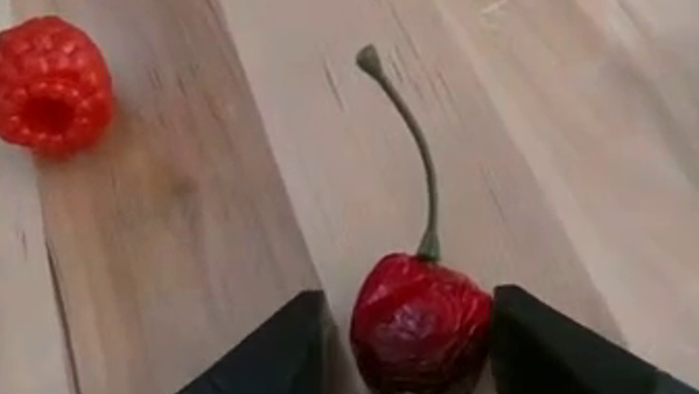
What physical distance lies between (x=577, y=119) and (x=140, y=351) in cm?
9.0

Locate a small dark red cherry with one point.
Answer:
(417, 332)

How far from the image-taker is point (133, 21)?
0.146 metres

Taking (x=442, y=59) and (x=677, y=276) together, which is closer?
(x=677, y=276)

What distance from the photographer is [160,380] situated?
0.108 m

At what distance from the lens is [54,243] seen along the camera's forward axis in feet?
0.396

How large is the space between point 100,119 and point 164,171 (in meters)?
0.015

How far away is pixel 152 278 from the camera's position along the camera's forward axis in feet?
0.383

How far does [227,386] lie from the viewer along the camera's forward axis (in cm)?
7.2

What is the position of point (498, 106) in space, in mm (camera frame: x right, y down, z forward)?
(29, -18, 132)

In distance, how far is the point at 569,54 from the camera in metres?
0.138

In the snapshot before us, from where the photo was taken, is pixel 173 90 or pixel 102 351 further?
pixel 173 90

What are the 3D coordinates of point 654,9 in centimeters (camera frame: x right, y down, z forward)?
(6.5, -4.0, 14.3)

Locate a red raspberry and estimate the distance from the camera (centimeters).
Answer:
(48, 86), 11.7 centimeters

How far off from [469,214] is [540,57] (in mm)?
40

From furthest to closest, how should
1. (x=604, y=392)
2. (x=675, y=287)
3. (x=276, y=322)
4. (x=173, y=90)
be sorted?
(x=173, y=90)
(x=675, y=287)
(x=276, y=322)
(x=604, y=392)

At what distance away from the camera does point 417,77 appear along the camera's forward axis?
0.447 ft

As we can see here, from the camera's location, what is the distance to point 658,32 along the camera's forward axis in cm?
14.0
